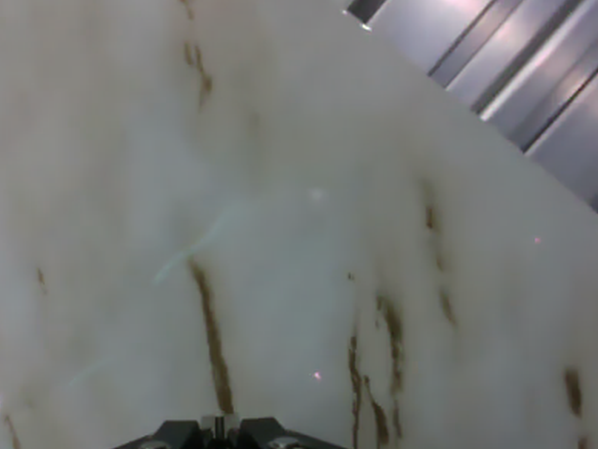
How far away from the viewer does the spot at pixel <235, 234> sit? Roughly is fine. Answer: 28 cm
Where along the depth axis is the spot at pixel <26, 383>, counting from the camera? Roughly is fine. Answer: 29 cm
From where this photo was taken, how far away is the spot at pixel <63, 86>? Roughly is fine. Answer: 28 cm
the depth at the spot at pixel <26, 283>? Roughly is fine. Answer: 28 cm
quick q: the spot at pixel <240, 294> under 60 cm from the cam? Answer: Yep
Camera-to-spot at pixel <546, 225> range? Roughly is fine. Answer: 28 cm
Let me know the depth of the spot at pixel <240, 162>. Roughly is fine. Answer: 28 cm
